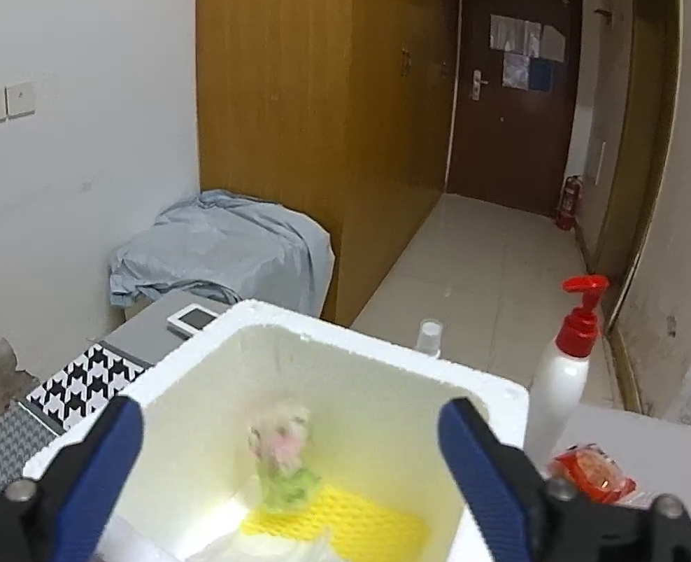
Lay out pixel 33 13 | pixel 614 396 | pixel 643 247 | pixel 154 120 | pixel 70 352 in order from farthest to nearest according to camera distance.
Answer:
pixel 643 247
pixel 614 396
pixel 154 120
pixel 70 352
pixel 33 13

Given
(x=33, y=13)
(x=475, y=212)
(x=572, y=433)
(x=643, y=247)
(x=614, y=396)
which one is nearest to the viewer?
(x=572, y=433)

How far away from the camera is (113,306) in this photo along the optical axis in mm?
1258

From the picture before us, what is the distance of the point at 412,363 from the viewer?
222 mm

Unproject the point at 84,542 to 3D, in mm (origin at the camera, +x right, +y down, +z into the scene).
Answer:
(-51, 54, 63)

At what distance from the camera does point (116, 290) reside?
1135 millimetres

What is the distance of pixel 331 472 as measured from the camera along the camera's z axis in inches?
10.84

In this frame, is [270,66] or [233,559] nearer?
[233,559]

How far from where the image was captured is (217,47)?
1270 mm

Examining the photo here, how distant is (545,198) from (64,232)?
3.522m

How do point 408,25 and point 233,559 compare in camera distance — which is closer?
point 233,559

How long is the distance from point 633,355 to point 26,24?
2362mm

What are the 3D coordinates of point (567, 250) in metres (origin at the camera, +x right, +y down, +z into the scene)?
(1.633, -0.223, 2.834)

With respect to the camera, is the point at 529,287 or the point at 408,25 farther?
the point at 529,287

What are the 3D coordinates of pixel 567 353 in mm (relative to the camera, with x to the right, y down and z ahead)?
(150, 47, 257)

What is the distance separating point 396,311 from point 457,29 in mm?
2567

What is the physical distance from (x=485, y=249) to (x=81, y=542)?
2.819 meters

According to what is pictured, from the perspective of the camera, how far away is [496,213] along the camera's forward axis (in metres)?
3.376

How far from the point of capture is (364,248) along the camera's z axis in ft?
5.690

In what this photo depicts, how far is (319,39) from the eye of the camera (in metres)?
1.151

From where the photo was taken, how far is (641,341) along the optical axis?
1.471 meters

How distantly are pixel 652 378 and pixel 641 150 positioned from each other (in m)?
1.473

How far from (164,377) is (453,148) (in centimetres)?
369.0
